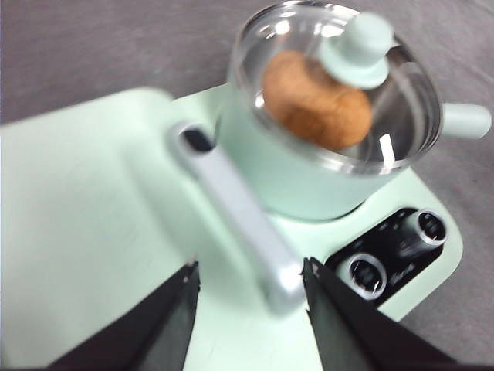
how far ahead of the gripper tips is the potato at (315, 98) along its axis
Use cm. 15.6
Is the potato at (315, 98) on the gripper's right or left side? right
